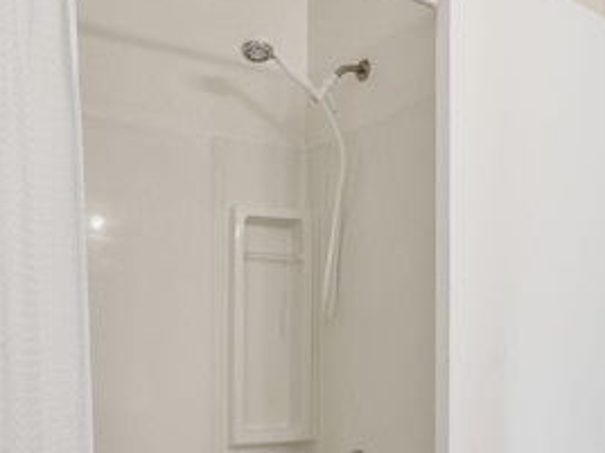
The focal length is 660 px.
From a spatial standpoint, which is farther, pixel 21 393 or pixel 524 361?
pixel 524 361

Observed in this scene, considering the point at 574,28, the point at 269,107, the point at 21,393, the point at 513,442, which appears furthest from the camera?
the point at 269,107

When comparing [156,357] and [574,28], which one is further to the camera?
[156,357]

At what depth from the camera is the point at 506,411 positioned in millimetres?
1283

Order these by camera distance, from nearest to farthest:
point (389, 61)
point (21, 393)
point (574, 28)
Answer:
point (21, 393), point (574, 28), point (389, 61)

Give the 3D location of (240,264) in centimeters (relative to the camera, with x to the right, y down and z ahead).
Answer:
(-19, 13, 208)

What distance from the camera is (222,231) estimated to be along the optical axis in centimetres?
211

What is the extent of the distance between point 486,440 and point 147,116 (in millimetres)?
1361

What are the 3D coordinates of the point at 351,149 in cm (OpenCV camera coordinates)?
(15, -22, 202)

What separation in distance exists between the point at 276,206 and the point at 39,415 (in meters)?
1.27

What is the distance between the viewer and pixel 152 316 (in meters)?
1.97

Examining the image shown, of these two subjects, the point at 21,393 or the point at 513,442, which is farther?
the point at 513,442

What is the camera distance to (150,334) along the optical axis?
6.44 feet

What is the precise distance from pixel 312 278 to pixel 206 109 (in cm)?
62

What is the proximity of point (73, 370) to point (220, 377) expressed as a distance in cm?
99

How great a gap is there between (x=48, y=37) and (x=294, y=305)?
1.19 m

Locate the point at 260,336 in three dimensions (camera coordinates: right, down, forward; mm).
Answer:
(-129, 360, 2099)

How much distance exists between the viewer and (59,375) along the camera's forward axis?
3.52ft

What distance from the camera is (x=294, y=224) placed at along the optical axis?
219 centimetres

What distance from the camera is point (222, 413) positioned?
2029 millimetres

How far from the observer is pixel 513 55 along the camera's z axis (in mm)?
1422

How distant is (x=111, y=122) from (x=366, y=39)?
0.77 m

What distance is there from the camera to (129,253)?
1967 millimetres
